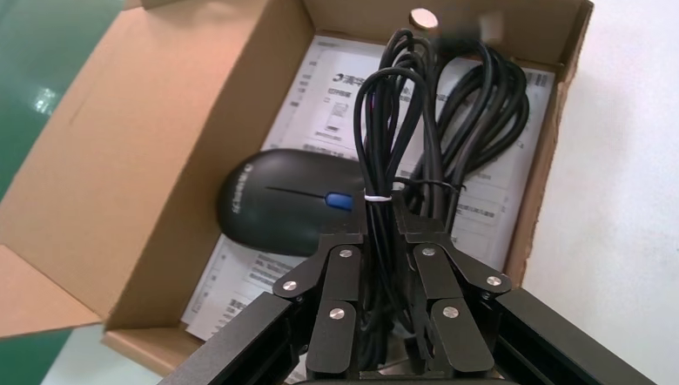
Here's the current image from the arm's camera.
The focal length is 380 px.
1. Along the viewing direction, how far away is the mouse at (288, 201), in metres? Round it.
About 0.22 metres
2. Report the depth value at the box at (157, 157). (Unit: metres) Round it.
About 0.24 metres
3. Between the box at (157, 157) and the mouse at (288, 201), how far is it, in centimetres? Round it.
About 9 centimetres
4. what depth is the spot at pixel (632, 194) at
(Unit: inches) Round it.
About 8 inches
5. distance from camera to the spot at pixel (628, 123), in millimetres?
About 224 millimetres
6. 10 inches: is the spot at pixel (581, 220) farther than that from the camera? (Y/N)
N
